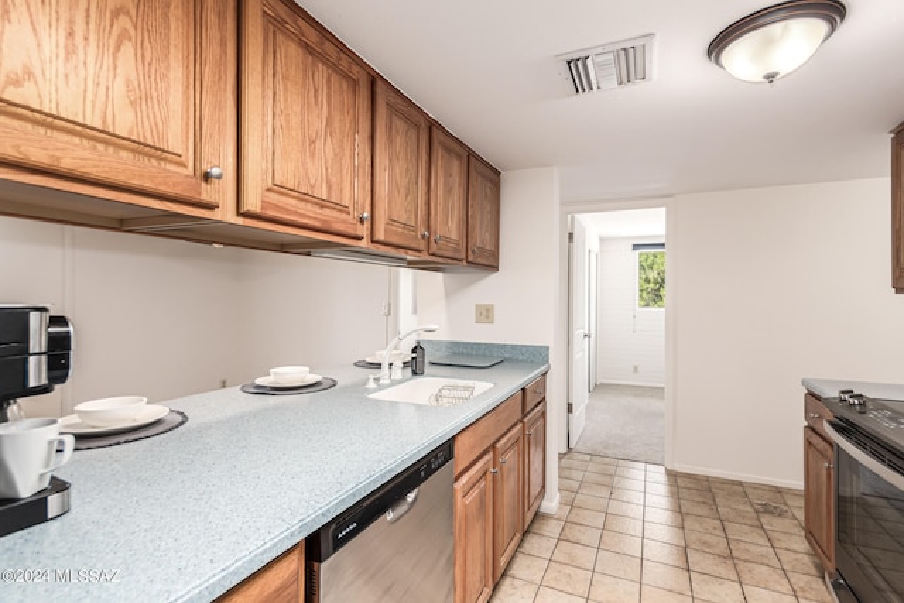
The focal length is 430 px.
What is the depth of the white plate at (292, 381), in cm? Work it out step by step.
Edge pixels: (253, 382), (323, 379)
Physical size ≈ 28.6 cm
Apparent size = √((323 - 253)² + (382 - 379)²) = 70 px
Depth = focal length · physical size / apparent size = 430 · 28.6 / 70 = 175.7 cm
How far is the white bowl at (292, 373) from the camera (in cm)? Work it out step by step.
Edge pixels: (269, 375), (310, 372)
Physical size ≈ 16.8 cm
Apparent size = √((310 - 269)² + (375 - 372)²) = 41 px
Depth = focal length · physical size / apparent size = 430 · 16.8 / 41 = 176.2 cm
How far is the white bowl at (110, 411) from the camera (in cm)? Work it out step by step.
Edge pixels: (74, 414), (147, 403)
Physical size ≈ 19.9 cm
Apparent size = √((147 - 74)² + (414 - 403)²) = 74 px
Depth = focal length · physical size / apparent size = 430 · 19.9 / 74 = 115.6 cm
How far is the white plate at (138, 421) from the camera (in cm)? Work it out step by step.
Edge pixels: (60, 428), (169, 413)
Physical size ≈ 30.3 cm
Apparent size = √((169 - 60)² + (428 - 413)²) = 110 px
Depth = focal length · physical size / apparent size = 430 · 30.3 / 110 = 118.4 cm
